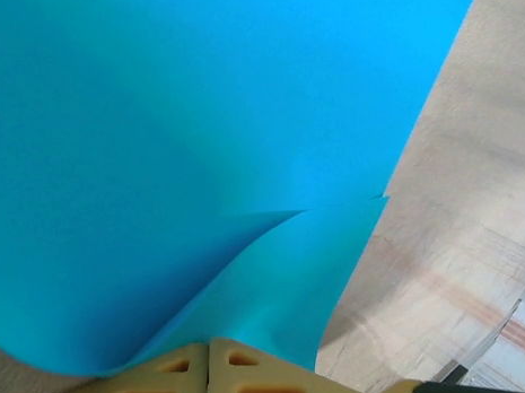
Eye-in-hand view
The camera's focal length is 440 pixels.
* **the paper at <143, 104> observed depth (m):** 0.05
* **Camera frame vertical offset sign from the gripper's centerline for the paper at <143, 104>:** up
